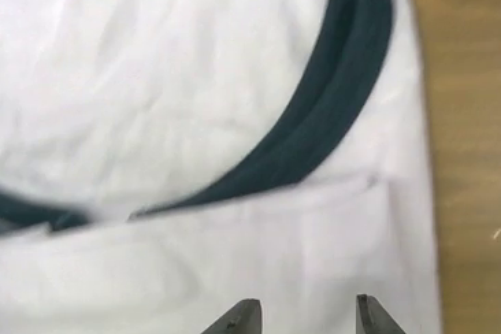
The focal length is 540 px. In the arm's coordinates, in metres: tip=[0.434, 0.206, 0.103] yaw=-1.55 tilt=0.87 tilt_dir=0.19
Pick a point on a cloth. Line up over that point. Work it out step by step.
Cloth: at (17, 325)
Going straight down, the gripper lands at: (339, 289)
Error right in the image ≈ -0.143 m
Error up in the image ≈ -0.017 m
Image right, in the arm's axes = (cos(yaw), sin(yaw)) = (cos(-1.55), sin(-1.55)) = (0.021, -1.000)
Image up, in the arm's axes = (-sin(yaw), cos(yaw)) = (1.000, 0.021)
Move = error right × image right + error up × image up = -0.143 × (0.021, -1.000) + (-0.017) × (1.000, 0.021) = (-0.020, 0.143) m
New position = tip + move = (0.434, 0.206) + (-0.020, 0.143) = (0.414, 0.349) m
Length of the move = √((-0.020)² + 0.143²) = 0.144 m
Lined up before moving (within 0.02 m)? 0.144 ≥ 0.02, so no
